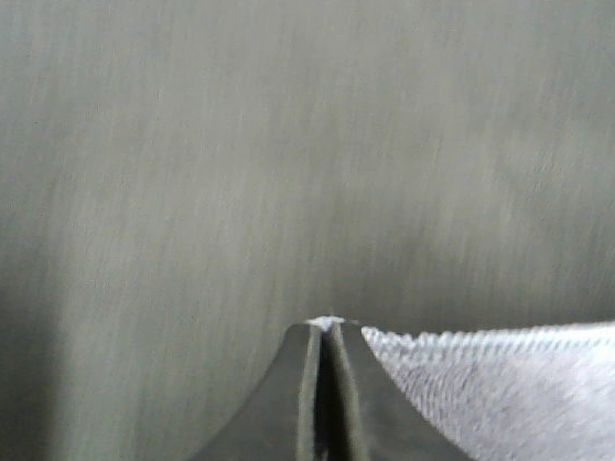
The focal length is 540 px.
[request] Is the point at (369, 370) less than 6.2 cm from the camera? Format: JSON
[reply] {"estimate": false}
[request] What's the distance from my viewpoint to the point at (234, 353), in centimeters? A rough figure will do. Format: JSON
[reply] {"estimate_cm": 21}
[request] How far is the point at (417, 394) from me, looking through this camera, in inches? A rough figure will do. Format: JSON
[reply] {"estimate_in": 8}
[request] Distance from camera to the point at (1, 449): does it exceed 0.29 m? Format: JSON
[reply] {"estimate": false}
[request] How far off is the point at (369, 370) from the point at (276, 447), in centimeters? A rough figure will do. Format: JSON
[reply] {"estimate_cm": 3}
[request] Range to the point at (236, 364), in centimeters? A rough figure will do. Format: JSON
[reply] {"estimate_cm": 21}
